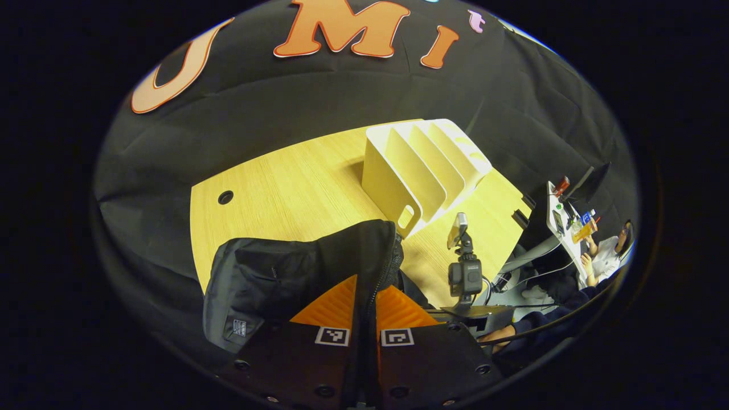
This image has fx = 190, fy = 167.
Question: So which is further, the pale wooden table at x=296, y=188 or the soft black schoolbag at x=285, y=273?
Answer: The pale wooden table.

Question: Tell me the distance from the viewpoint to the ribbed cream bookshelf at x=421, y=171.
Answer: 388 millimeters.

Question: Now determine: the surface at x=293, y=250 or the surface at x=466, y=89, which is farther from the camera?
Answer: The surface at x=466, y=89.

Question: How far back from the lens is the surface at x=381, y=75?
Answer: 475 millimeters.

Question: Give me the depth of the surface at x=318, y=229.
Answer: 430 millimeters.

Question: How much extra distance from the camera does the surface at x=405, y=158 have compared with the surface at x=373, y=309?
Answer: 322 millimeters.

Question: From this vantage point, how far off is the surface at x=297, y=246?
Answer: 347 millimeters.

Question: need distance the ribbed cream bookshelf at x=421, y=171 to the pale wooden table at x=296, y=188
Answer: 343 millimeters.

